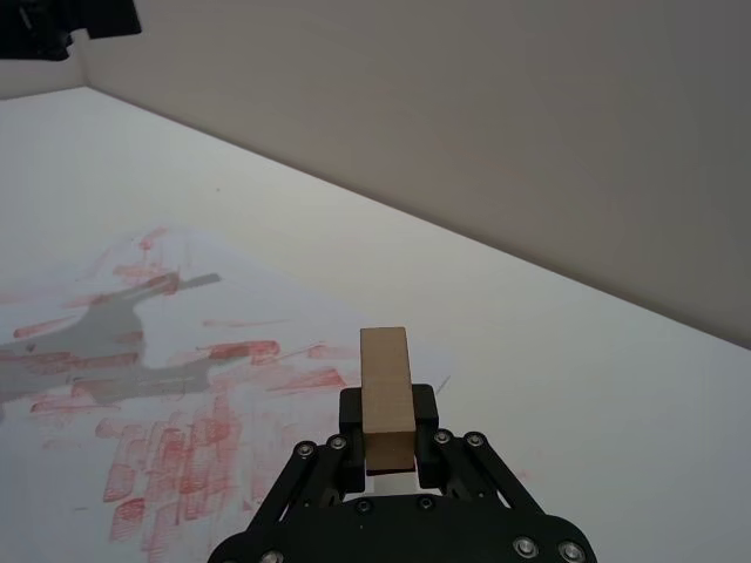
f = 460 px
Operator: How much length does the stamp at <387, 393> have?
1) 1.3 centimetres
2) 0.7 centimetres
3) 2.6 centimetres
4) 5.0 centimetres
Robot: 4
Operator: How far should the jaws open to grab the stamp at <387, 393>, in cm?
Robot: 1.8 centimetres.
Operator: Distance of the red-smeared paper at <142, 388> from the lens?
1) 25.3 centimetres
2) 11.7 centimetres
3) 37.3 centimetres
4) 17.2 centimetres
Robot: 1
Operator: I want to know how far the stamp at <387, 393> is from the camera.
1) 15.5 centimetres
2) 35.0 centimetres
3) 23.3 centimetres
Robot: 1
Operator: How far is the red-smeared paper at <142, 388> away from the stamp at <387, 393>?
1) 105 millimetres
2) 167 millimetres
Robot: 2
